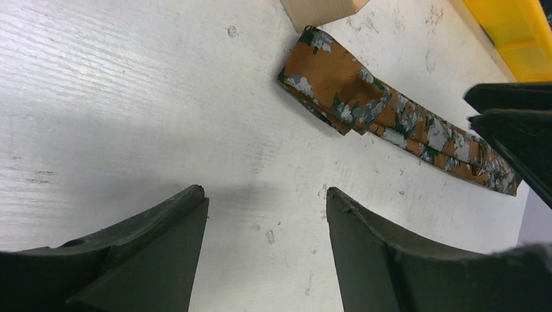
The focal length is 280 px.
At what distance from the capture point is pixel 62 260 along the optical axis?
1.98 inches

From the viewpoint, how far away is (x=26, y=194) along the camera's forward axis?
128mm

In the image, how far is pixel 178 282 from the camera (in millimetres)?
108

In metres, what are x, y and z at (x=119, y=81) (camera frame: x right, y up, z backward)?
(-0.079, 0.040, -0.143)

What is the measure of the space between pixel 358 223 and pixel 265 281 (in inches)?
5.85

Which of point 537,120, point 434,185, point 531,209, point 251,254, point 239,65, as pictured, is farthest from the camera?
point 531,209

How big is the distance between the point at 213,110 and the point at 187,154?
0.102 ft

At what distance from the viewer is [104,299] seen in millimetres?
63

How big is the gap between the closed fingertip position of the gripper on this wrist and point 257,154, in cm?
5.2

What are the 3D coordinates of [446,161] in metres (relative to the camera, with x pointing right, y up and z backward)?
(0.208, -0.002, -0.339)

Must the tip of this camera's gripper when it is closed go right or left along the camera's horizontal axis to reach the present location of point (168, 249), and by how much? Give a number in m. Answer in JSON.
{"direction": "left", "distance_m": 0.032}

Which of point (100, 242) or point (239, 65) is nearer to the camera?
point (100, 242)

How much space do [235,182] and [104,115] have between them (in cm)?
8.6

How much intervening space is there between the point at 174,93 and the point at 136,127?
28 mm

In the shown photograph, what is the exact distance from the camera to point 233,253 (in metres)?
0.196

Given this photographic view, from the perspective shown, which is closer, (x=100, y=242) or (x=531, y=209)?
(x=100, y=242)

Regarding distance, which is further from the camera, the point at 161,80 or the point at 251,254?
the point at 251,254

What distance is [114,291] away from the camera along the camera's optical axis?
0.066 meters

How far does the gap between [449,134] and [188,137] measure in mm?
303

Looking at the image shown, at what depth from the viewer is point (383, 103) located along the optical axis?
7.78 inches

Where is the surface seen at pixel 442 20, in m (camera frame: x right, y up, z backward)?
(0.188, 0.156, -0.311)

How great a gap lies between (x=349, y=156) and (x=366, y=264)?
17.7 cm

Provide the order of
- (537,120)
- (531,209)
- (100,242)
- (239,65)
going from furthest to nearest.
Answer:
(531,209)
(239,65)
(537,120)
(100,242)

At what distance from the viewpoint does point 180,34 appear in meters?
0.156

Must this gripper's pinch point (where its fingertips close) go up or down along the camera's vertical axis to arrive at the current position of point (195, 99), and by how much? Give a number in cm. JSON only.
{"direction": "up", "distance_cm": 5.2}

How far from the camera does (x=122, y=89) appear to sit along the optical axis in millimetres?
144

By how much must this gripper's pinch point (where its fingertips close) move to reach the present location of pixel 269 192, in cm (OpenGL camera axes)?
(0.2, -0.7, -5.7)
